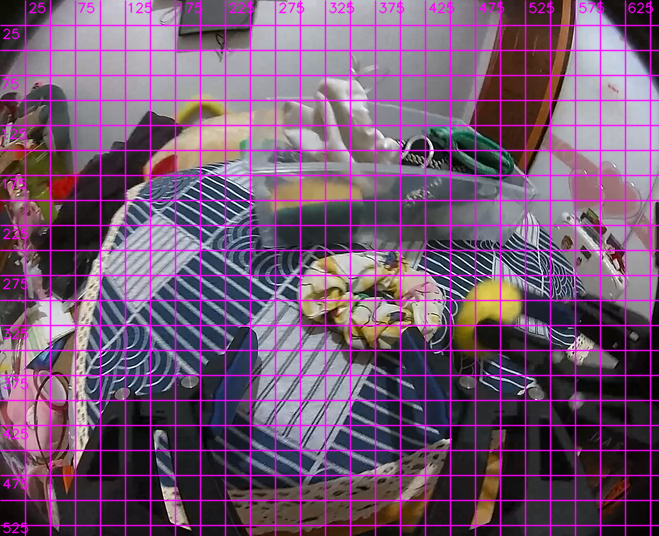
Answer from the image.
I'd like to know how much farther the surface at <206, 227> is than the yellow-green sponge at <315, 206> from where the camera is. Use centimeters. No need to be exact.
3
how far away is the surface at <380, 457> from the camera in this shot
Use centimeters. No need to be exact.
10
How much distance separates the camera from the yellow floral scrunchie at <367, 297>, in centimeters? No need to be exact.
14
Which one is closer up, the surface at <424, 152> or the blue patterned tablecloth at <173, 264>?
blue patterned tablecloth at <173, 264>
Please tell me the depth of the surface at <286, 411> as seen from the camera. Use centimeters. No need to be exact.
11
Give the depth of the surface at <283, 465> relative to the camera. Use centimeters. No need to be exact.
9
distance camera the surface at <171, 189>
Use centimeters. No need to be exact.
21
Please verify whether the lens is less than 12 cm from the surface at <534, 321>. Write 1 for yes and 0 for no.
0
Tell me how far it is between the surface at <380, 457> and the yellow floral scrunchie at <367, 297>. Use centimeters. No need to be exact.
9
